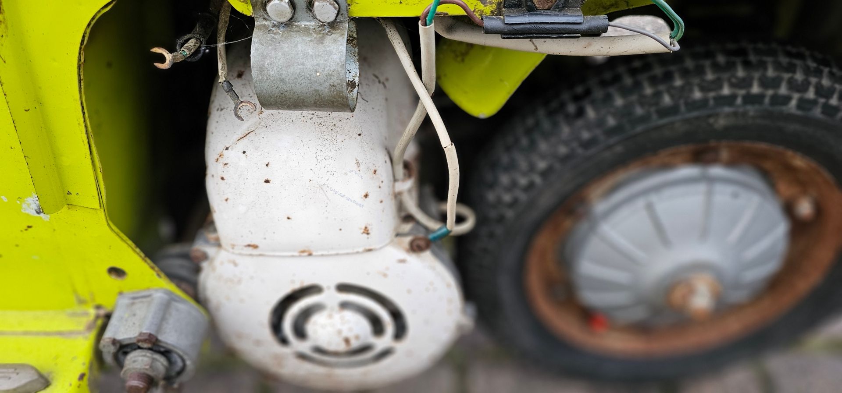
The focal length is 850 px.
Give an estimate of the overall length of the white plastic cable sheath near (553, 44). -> 127mm.
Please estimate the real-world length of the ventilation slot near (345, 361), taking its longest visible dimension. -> 72mm.
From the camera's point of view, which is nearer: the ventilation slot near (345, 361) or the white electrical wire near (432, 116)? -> The white electrical wire.
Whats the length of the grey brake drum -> 168mm.
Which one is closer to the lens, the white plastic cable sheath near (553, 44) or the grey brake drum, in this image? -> The white plastic cable sheath.
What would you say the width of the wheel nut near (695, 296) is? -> 34mm.
